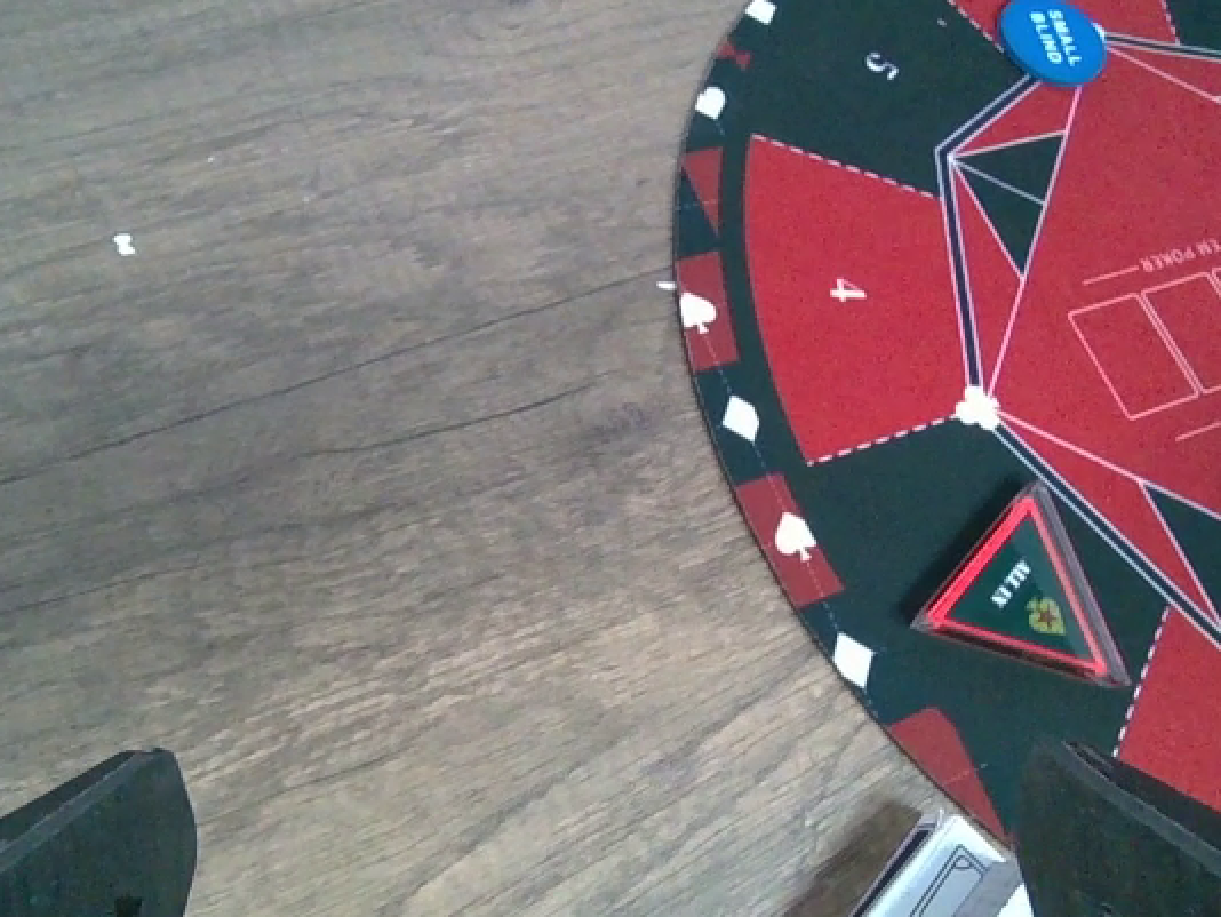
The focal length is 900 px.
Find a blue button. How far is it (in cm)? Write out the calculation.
Location: (1052, 37)
Edges: (1000, 14), (1102, 65)
Size in the image = √((1102 - 1000)² + (65 - 14)²) = 114 px
Real size ≈ 5.0 cm
Distance = focal length · real size / size in the image = 900 · 5.0 / 114 = 39.5 cm
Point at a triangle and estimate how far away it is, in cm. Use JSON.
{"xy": [1018, 591], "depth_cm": 28.6}
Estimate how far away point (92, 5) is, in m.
0.32
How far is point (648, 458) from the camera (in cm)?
28.8
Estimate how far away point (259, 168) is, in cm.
30.4
